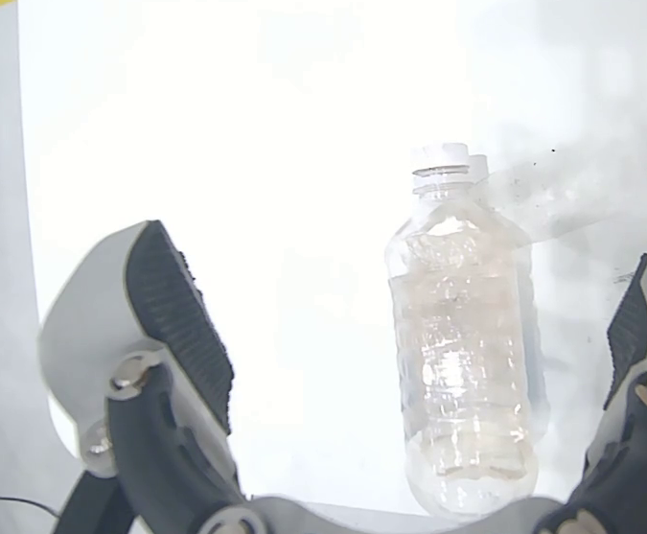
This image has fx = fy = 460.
What's the range from the camera to point (226,149)?
Answer:
approximately 31.2 cm
Roughly how far is point (496,150) from point (326,315) in the actual scene?
Answer:
approximately 14.5 cm
Find the distance between point (326,315) and the camera.
Answer:
approximately 29.6 cm
Checking: how far is point (313,86) from my camera right now?
Answer:
approximately 28.1 cm
Judging from the image, how far is point (537,328) from point (281,150)?
Answer:
approximately 18.9 cm
Would you say point (281,150) is behind point (496,150), depth-wise, from the camera's view? True or false?
Answer:
true
How far into the scene is point (537,328), counting from the camera?
Answer:
approximately 24.2 cm
How far is point (427,13) from where the picture was taken?
Answer:
approximately 24.6 cm
